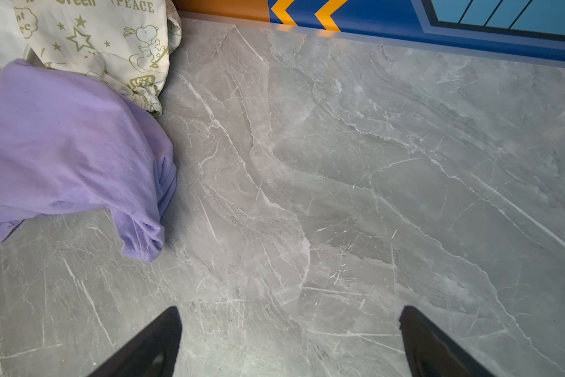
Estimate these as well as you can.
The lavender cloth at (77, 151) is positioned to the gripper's left.
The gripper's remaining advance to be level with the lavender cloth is 18 cm.
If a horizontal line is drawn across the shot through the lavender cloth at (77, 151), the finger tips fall below it.
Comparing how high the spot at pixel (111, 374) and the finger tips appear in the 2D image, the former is lower.
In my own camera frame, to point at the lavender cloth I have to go up.
